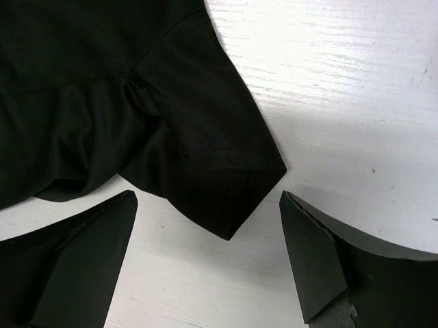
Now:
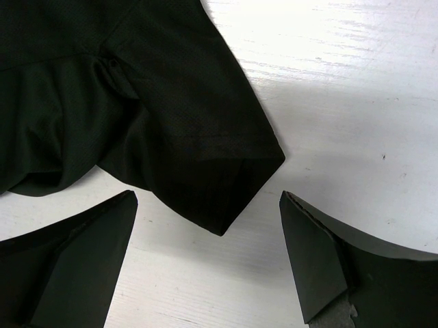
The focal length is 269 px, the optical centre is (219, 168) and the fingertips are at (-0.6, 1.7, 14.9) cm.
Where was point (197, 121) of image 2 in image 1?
[210, 135]
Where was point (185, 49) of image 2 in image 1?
[202, 75]
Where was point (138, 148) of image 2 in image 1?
[157, 159]
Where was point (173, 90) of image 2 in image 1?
[191, 109]
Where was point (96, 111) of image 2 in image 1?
[123, 125]
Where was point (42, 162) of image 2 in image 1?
[68, 169]
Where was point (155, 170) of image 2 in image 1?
[171, 179]
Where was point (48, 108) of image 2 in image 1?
[79, 122]
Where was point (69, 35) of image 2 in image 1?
[103, 61]
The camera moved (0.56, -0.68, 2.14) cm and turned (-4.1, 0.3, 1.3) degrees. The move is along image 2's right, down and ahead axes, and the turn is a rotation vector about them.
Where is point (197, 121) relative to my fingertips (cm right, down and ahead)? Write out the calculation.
In image 1: (210, 135)
Lens distortion: small
Corrected for the turn = (210, 135) rotated by (4.1, -0.3, -1.3) degrees = (208, 115)
Shift in x = 208 - 197 = 11 px
Pixels from centre = 208 - 219 = -11 px
Depth = (focal length * move right - pixels from centre * move ahead) / shift = (269 * 0.56 - (-11) * 2.14) / 11 = (150.64 - (-23.54)) / 11 = 174.18 / 11 = 15.8 cm
Right of the camera = (x - centre x) * depth / focal length = (197 - 219) * 15.8 / 269 = -1.3 cm
Down from the camera = (y - centre y) * depth / focal length = (121 - 168) * 15.8 / 269 = -2.8 cm
From the fingertips = (right, down, depth) - fingertips = (-1.3, -2.8, 15.8) - (-0.6, 1.7, 14.9) = (-0.7, -4.5, 0.9) cm
Between the fingers? no
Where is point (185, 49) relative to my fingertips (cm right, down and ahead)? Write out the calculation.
In image 1: (202, 75)
Lens distortion: small
Corrected for the turn = (202, 75) rotated by (4.1, -0.3, -1.3) degrees = (198, 53)
Shift in x = 198 - 185 = 13 px
Pixels from centre = 198 - 219 = -21 px
Depth = (focal length * move right - pixels from centre * move ahead) / shift = (269 * 0.56 - (-21) * 2.14) / 13 = (150.64 - (-44.94)) / 13 = 195.58 / 13 = 15.0 cm
Right of the camera = (x - centre x) * depth / focal length = (185 - 219) * 15.0 / 269 = -1.9 cm
Down from the camera = (y - centre y) * depth / focal length = (49 - 168) * 15.0 / 269 = -6.6 cm
From the fingertips = (right, down, depth) - fingertips = (-1.9, -6.6, 15.0) - (-0.6, 1.7, 14.9) = (-1.3, -8.3, 0.1) cm
Between the fingers? no
